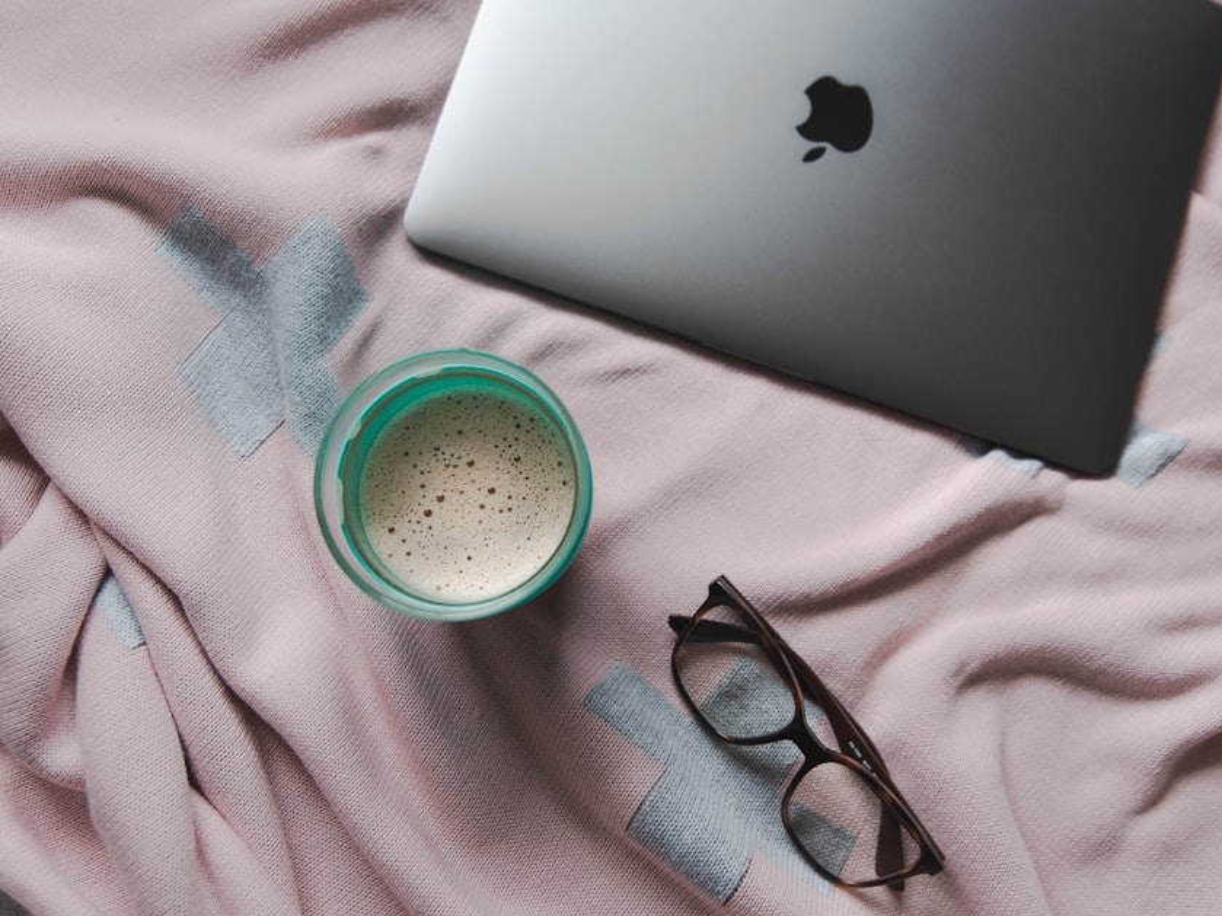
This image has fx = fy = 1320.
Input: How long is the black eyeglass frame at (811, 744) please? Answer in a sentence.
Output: It's about 4.9 inches long.
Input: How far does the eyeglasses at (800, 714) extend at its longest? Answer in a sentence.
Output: That's around 5.0 inches.
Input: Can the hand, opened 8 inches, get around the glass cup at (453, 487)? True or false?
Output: True
